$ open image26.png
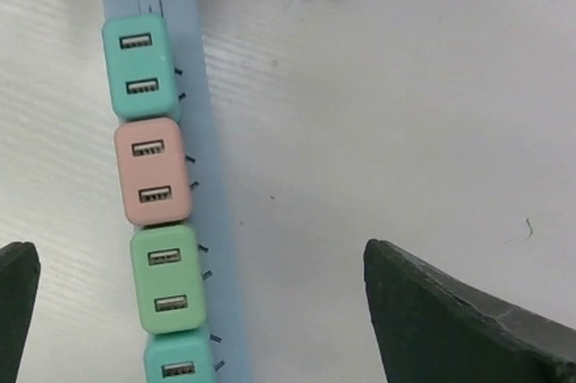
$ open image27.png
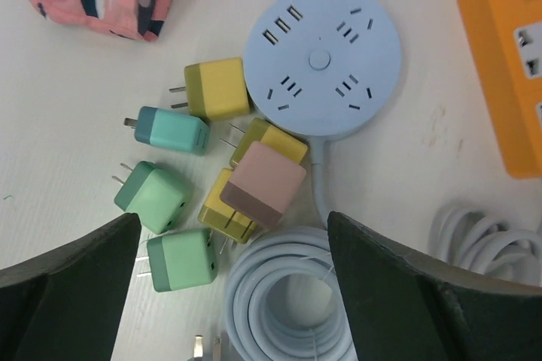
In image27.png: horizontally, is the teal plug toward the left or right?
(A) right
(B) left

B

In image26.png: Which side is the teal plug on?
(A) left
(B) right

A

